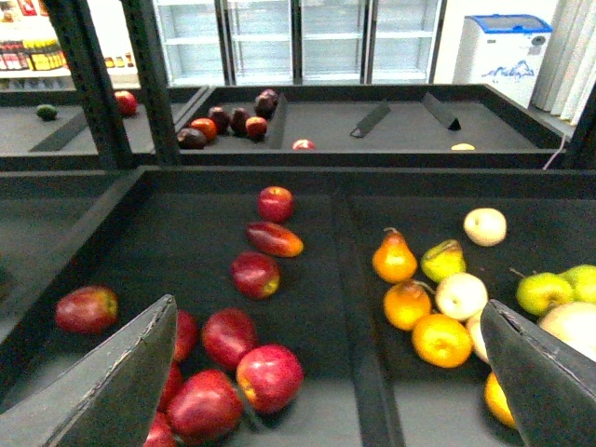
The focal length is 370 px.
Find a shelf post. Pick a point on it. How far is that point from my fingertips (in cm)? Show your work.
Where the fingertips would meet: pixel (327, 311), depth ≈ 10.0 cm
Shelf post: pixel (71, 20), depth ≈ 77.4 cm
Forward = object depth - fingertip depth = 77.4 - 10.0 = 67.4 cm
Right of the fingertips ≈ -48.6 cm
Down from the fingertips ≈ -45.9 cm
Straight-line distance = √(forward² + right² + down²) = √(67.4² + (-48.6)² + (-45.9)²) = 94.9 cm
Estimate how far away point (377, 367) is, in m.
0.50
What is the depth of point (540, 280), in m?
0.60
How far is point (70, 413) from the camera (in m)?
0.06
